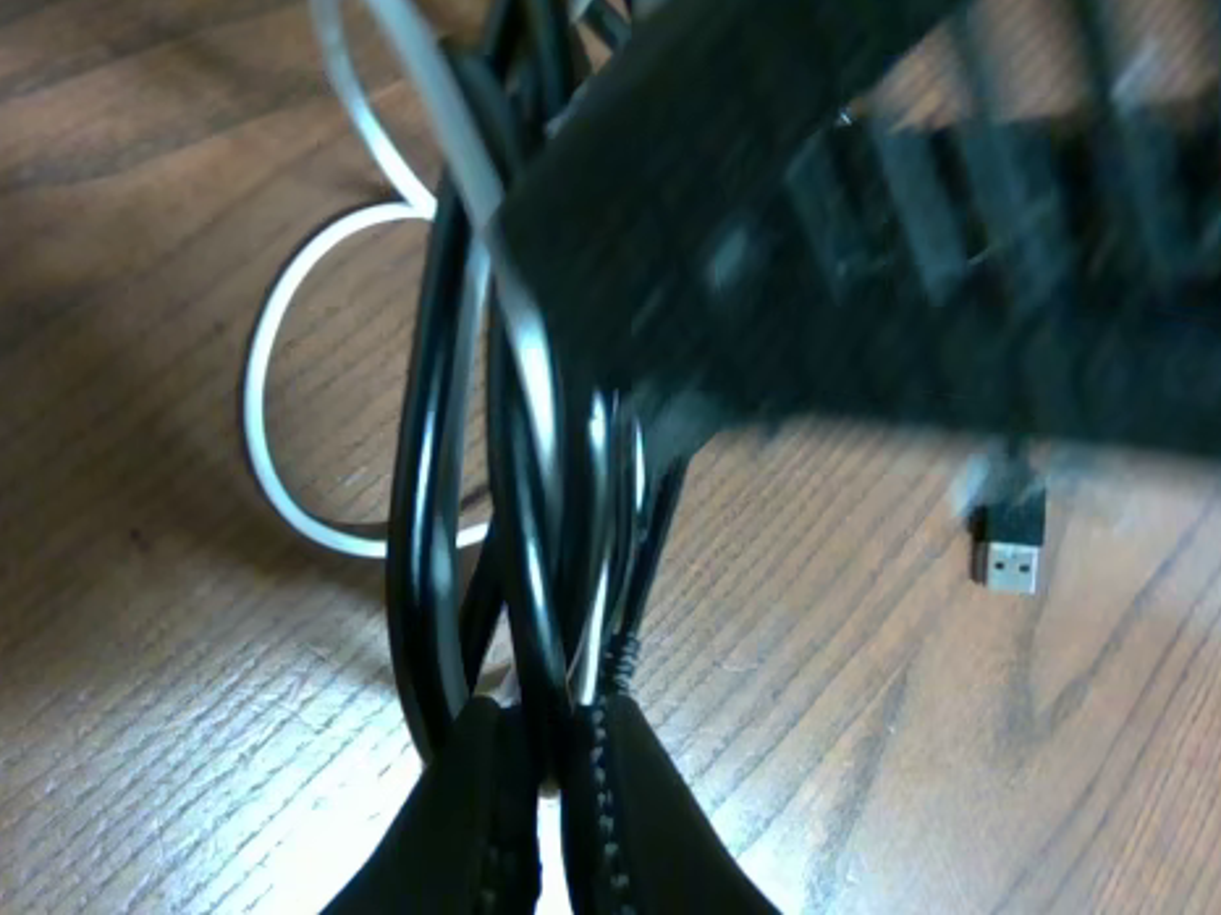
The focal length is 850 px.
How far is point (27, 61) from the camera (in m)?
0.143
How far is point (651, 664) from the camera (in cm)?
18.5
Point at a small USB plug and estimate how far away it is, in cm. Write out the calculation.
Pixel: (1010, 533)
Endpoints: (1012, 499), (1012, 591)
Apparent size = 591 − 499 = 92 px
Real size ≈ 2.6 cm
Distance from the camera = focal length × real size / apparent size = 850 × 2.6 / 92 = 24.0 cm
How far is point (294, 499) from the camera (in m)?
0.155
